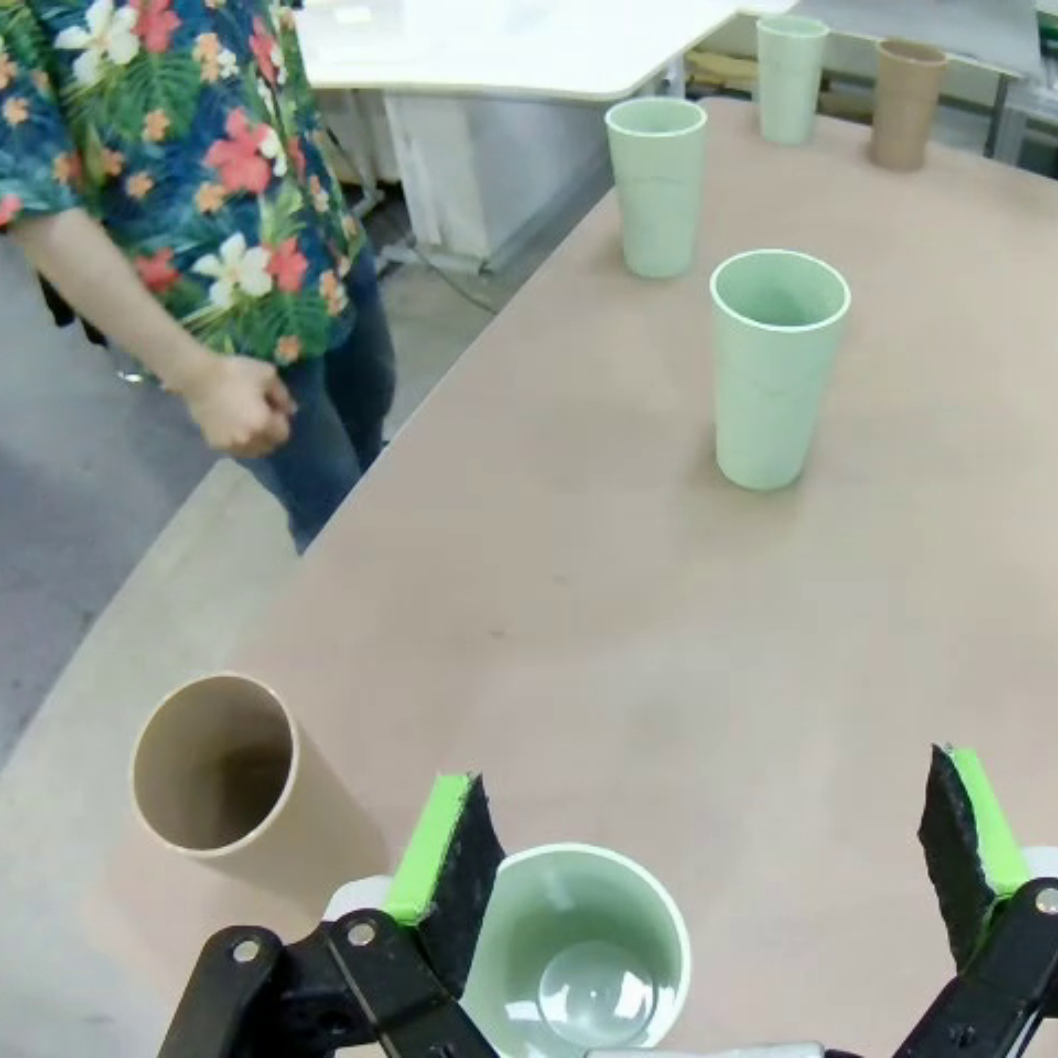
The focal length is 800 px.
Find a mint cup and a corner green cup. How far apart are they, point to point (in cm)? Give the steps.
Mint cup: at (779, 298), depth ≈ 52.9 cm
Corner green cup: at (655, 133), depth ≈ 62.2 cm
Offset in the image plane ≈ 19.8 cm
Depth offset = 62.2 − 52.9 = 9.3 cm
Total distance = √(offset in the image plane² + depth offset²) = √(19.8² + 9.3²) = 21.9 cm
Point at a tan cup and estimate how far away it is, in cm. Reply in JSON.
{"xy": [911, 67], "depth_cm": 76.8}
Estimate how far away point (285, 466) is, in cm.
93.4
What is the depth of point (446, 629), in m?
0.526
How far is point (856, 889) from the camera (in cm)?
41.4
